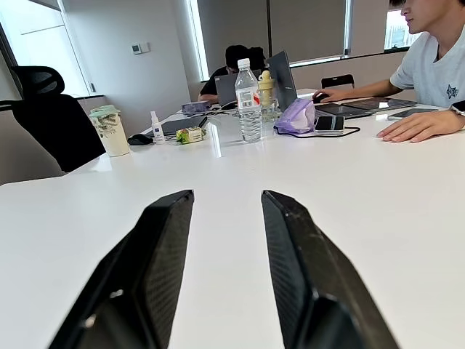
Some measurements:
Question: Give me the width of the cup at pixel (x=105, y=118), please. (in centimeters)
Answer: 7.3 cm

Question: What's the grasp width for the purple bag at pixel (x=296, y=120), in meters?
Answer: 0.100 m

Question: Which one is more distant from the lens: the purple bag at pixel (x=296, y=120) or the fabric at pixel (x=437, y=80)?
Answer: the fabric

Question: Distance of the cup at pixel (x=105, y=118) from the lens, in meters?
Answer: 0.652 m

